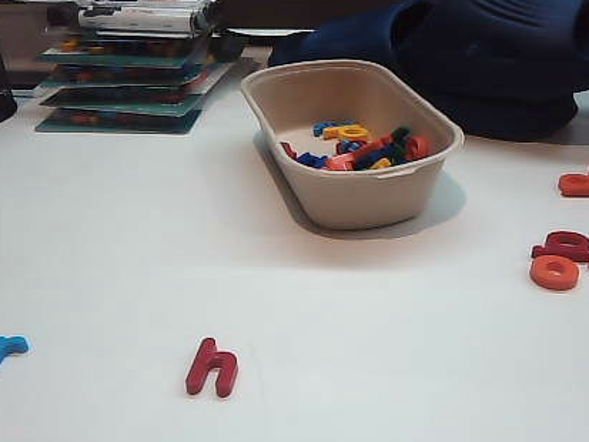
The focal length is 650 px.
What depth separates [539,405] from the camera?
0.27m

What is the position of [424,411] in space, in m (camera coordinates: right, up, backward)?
(0.055, -0.081, -0.273)

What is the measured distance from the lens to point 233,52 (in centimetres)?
64.1

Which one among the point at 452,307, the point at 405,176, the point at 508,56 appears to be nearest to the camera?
the point at 452,307

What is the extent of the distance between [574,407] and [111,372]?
0.676 ft

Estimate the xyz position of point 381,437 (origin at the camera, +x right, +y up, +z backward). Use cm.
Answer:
(3.6, -8.9, -26.2)

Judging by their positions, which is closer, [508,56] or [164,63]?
[508,56]

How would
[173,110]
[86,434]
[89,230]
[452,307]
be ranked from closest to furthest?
[86,434]
[452,307]
[89,230]
[173,110]

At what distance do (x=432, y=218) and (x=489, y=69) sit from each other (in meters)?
0.14

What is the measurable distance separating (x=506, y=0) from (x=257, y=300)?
286mm

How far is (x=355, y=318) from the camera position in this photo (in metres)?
0.33

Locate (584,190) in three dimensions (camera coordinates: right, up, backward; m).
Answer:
(0.186, 0.020, -0.417)

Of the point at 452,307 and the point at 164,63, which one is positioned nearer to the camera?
the point at 452,307

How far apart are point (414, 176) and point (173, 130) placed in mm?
241

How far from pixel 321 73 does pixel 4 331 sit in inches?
11.87

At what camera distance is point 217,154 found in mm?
493

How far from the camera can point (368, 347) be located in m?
0.31

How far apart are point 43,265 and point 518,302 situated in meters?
0.27

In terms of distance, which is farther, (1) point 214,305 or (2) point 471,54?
(2) point 471,54

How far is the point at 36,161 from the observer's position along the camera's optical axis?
0.50 meters

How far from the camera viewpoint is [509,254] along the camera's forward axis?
0.37 m

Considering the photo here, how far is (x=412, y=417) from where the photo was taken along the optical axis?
0.27 m

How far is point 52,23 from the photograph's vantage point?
57.9 cm
